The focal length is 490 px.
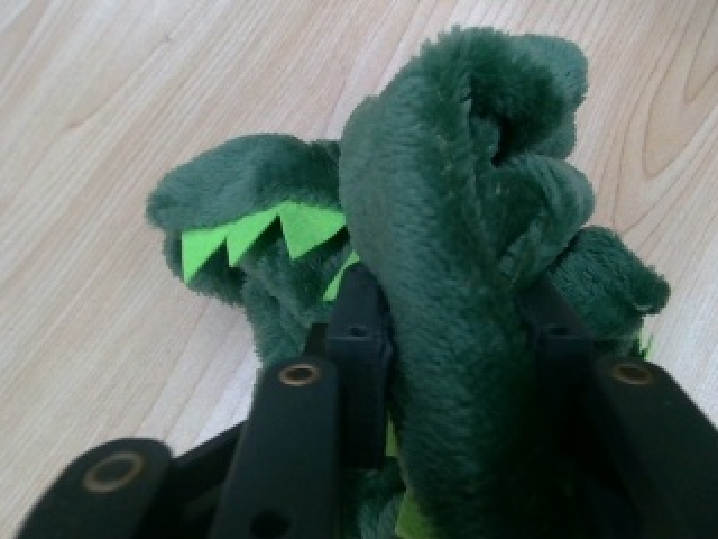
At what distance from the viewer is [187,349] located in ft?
0.64

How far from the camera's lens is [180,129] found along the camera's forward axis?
0.21m

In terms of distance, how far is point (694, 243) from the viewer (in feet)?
0.60

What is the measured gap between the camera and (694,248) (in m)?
0.18

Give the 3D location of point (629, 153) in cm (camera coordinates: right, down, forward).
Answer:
(11.1, -4.8, 19.3)

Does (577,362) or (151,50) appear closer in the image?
(577,362)

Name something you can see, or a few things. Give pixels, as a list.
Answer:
- plush (452, 169)

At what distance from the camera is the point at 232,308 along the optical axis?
0.20 meters

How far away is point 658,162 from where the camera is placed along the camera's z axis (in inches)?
7.53

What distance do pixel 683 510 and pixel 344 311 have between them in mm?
56

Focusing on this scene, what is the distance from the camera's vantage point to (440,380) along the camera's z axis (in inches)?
3.14

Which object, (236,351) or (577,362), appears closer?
(577,362)

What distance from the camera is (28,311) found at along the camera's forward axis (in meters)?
0.20

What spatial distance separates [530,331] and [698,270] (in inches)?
5.71

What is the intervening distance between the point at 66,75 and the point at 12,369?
0.13 meters

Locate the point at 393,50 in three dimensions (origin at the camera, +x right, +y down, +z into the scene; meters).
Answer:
(0.015, -0.095, 0.210)

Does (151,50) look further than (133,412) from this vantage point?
Yes

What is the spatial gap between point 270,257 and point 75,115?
14.4 centimetres
